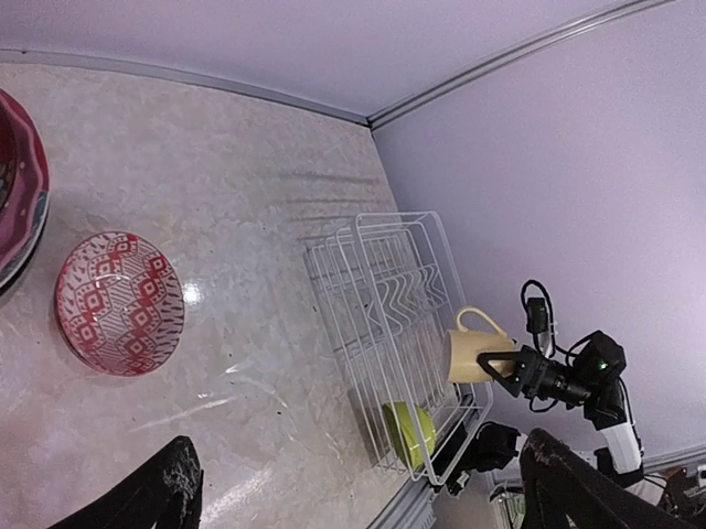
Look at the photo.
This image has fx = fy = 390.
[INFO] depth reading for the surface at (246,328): 454 millimeters.
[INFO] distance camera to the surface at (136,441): 303 millimeters.
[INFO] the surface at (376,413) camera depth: 606 millimeters.
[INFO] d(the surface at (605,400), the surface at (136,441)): 616 millimeters.
